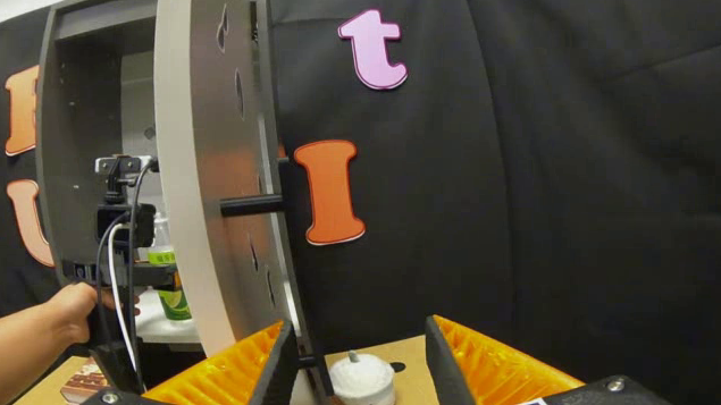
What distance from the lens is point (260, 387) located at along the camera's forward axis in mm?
102

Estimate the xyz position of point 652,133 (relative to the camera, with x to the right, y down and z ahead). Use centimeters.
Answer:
(69.6, -15.6, 64.6)

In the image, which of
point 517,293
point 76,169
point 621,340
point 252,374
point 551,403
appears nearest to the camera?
point 551,403

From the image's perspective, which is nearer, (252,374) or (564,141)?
(252,374)

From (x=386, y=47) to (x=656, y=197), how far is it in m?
0.839

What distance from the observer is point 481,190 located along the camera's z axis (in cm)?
98.7

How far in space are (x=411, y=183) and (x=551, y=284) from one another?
0.563m

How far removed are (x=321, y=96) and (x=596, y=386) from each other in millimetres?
879

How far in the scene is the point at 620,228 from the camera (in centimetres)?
76.8

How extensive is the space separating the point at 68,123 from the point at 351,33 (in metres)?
0.728

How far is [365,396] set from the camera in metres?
0.571

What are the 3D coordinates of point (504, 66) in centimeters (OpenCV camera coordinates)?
(44.2, -45.4, 96.6)

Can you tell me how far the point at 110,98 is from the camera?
622 millimetres

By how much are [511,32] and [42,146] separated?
1.251 m

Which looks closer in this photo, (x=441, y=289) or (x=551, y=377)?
(x=551, y=377)

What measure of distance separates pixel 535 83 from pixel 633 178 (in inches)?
16.48

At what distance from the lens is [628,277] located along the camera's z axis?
2.465ft

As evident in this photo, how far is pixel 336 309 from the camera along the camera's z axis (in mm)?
919

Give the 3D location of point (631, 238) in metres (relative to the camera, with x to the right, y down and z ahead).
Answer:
(0.687, 0.132, 0.738)

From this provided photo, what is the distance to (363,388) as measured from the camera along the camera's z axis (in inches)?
22.79

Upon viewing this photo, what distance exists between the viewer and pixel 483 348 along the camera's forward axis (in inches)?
4.93

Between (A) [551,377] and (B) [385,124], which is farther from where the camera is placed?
(B) [385,124]

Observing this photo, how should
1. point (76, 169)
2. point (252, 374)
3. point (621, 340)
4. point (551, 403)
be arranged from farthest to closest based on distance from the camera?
point (621, 340) → point (76, 169) → point (252, 374) → point (551, 403)
